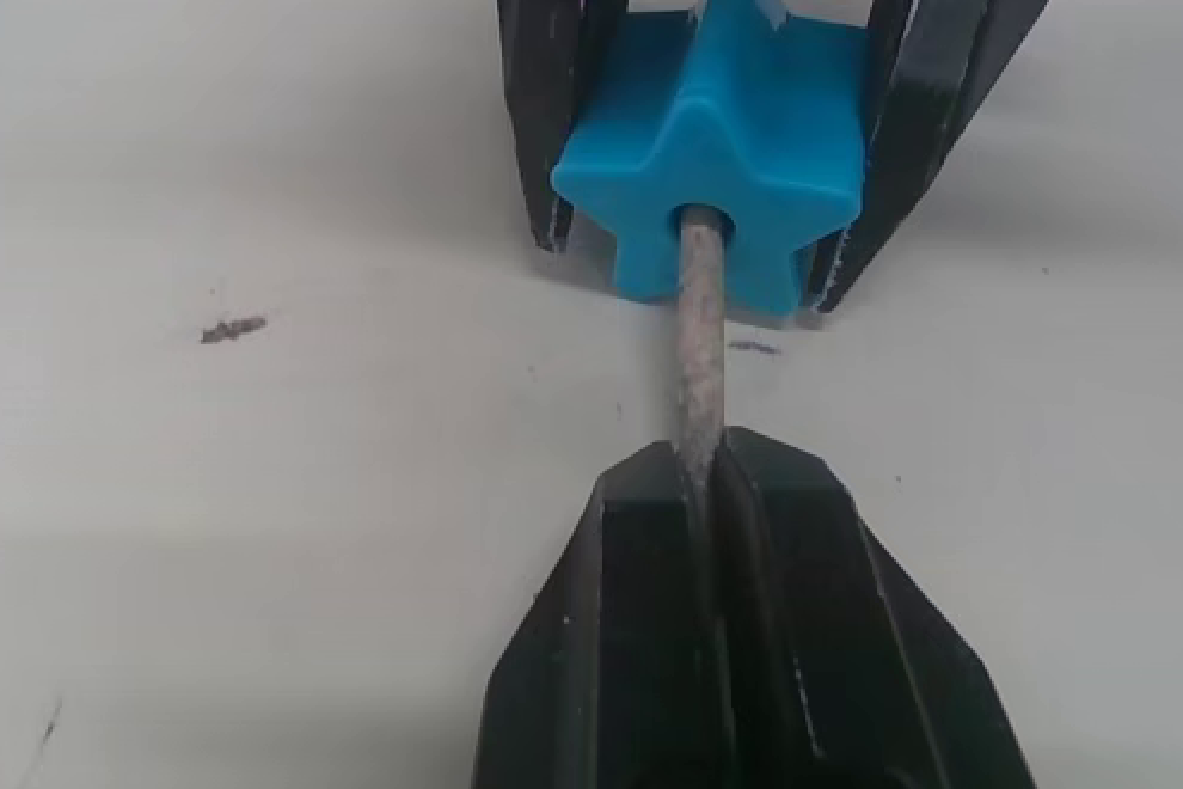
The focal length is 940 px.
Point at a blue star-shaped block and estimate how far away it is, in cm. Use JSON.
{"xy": [725, 106], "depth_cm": 9.3}
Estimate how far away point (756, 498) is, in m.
0.074
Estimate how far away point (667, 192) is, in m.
0.102
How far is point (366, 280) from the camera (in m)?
0.116
